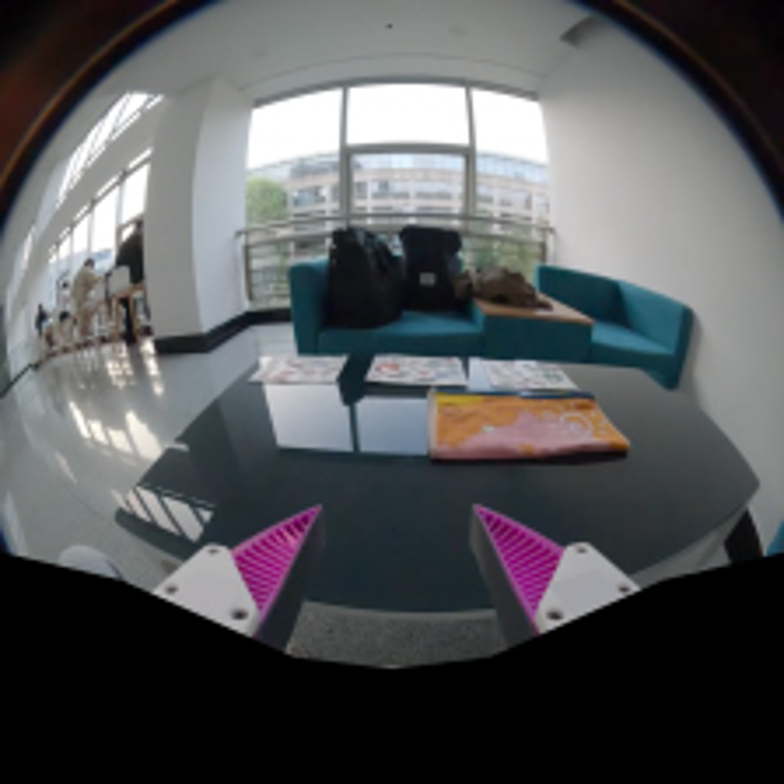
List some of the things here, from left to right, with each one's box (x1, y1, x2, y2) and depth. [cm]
printed paper sheet: [248, 357, 346, 385]; 70.6 cm
teal sofa: [290, 259, 592, 360]; 107.0 cm
black backpack: [326, 228, 402, 329]; 104.3 cm
printed paper sheet: [368, 354, 469, 385]; 69.2 cm
black backpack: [399, 224, 462, 312]; 136.4 cm
brown bag: [455, 266, 553, 308]; 107.3 cm
printed paper sheet: [483, 360, 578, 388]; 67.3 cm

